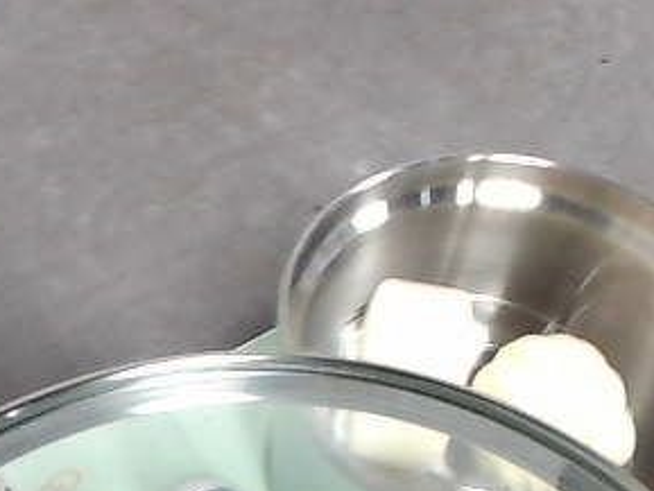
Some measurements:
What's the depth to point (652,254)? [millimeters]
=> 378
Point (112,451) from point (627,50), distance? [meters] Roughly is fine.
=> 0.57
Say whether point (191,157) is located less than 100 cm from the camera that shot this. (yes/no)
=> yes
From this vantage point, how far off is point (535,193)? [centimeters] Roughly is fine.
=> 38
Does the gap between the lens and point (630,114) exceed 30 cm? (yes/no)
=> yes
